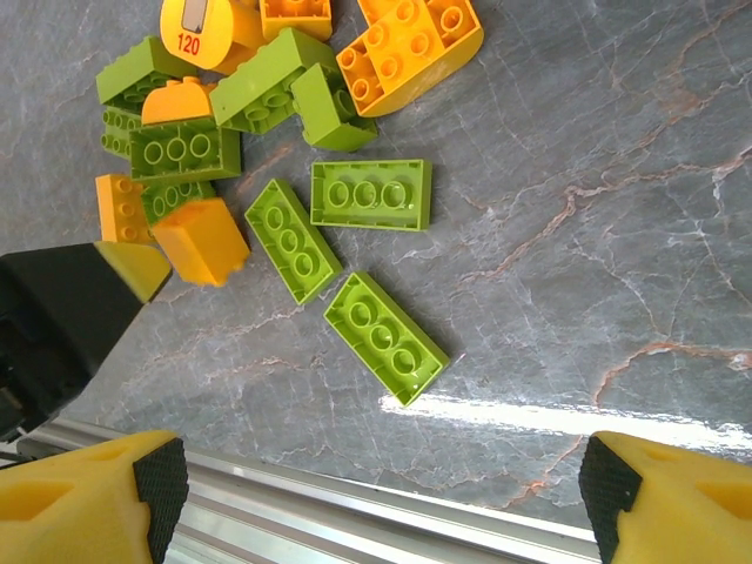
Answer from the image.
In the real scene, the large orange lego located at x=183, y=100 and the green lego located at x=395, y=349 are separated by 18.1 cm, point to point.
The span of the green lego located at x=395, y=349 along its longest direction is 6.4 cm.
